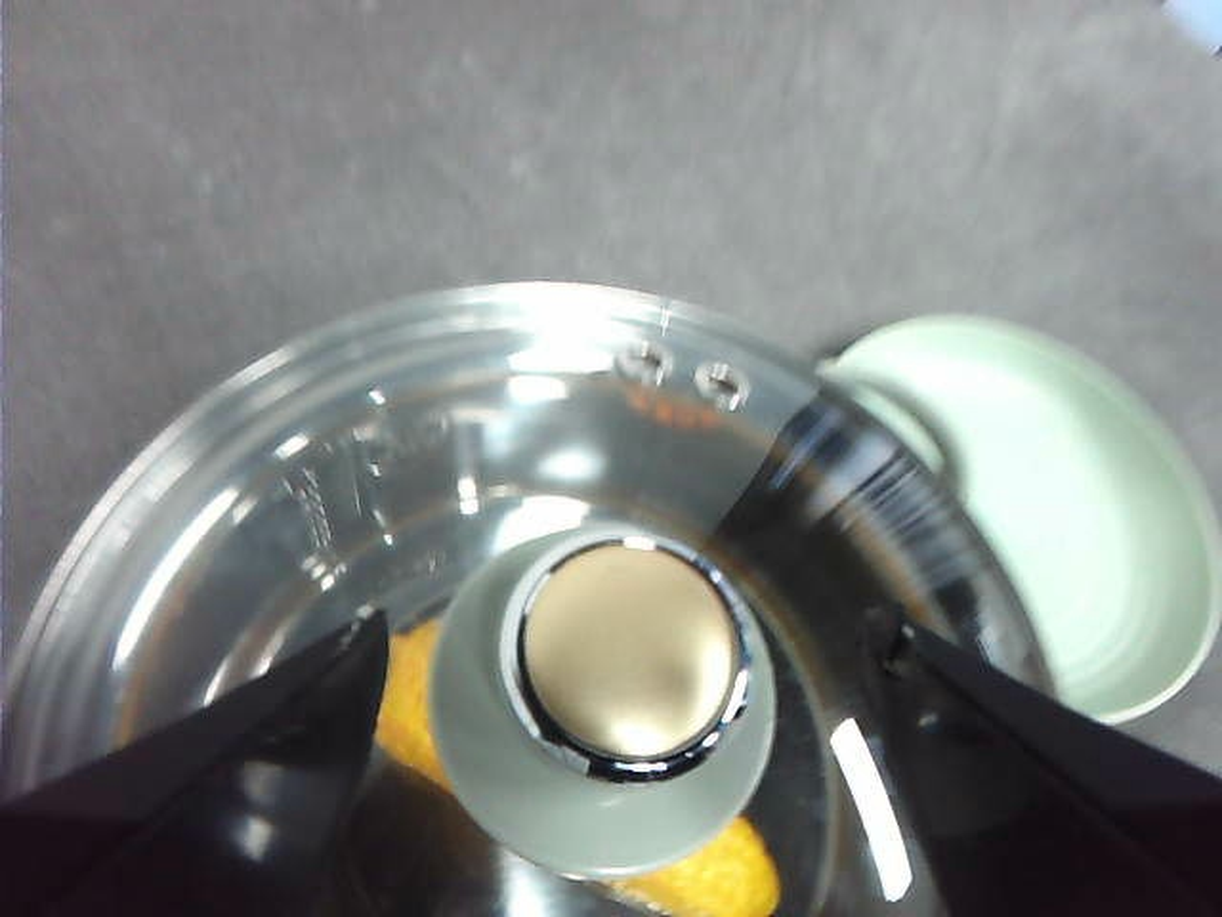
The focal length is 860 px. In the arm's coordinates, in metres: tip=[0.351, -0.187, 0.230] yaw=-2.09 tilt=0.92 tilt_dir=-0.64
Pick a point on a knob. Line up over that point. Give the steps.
Knob: at (631, 660)
Where the gripper would land: (603, 684)
Error right in the picture ≈ 0.005 m
Error up in the picture ≈ 0.004 m
Picture right, in the arm's axes = (cos(yaw), sin(yaw)) = (cos(-2.09), sin(-2.09)) = (-0.496, -0.868)
Picture up, in the arm's axes = (-sin(yaw), cos(yaw)) = (0.868, -0.496)
Move = error right × picture right + error up × picture up = 0.005 × (-0.496, -0.868) + 0.004 × (0.868, -0.496) = (0.001, -0.006) m
New position = tip + move = (0.351, -0.187) + (0.001, -0.006) = (0.352, -0.193) m
Length of the move = √(0.001² + (-0.006)²) = 0.006 m
Lined up to begin with (within 0.02 m)? 0.006 < 0.02, so yes
